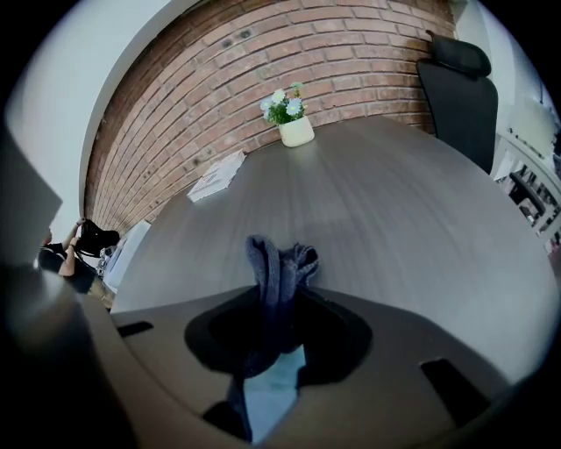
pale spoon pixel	No pale spoon visible
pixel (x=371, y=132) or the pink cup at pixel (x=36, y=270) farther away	Not visible
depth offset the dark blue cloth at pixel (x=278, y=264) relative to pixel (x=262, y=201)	-7in
